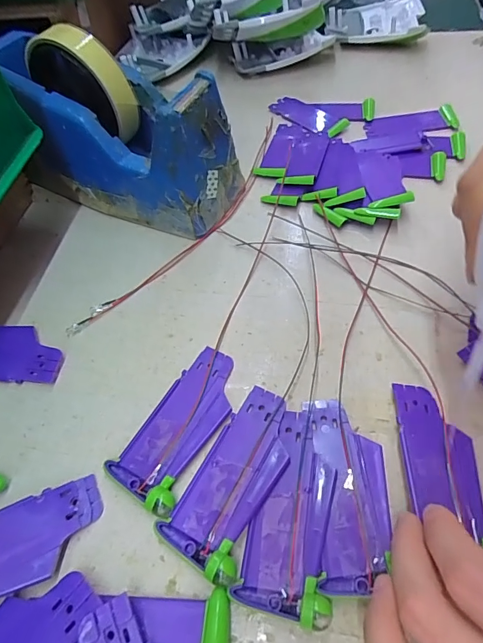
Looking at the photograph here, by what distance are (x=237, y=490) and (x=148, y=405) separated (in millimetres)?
71

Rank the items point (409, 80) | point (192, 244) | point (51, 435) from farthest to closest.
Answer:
point (409, 80) → point (192, 244) → point (51, 435)

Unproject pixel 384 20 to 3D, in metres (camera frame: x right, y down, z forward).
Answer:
(0.163, -0.342, 0.446)

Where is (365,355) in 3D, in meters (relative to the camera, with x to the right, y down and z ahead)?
(0.076, 0.021, 0.243)

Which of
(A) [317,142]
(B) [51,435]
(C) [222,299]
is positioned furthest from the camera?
(A) [317,142]

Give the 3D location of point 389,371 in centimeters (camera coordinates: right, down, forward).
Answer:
(8.7, 3.0, 23.4)

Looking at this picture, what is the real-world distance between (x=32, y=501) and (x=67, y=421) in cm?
4.5

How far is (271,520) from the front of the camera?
0.19 metres

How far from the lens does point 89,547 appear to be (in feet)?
0.65

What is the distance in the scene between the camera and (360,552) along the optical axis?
7.23 inches

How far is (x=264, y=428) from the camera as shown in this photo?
0.711 ft

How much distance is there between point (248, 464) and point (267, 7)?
18.06 inches

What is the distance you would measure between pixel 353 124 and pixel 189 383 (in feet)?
0.93

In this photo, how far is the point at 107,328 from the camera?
26.7cm

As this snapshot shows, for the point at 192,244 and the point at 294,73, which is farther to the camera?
the point at 294,73

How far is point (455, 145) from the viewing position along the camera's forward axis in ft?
1.10

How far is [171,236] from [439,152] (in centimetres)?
23.0

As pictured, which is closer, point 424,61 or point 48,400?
point 48,400

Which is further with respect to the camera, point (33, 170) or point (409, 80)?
point (409, 80)

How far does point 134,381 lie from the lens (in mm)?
245

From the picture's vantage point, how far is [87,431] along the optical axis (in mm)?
230

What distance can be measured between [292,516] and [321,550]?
1.9cm

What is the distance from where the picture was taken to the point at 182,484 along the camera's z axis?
8.23 inches
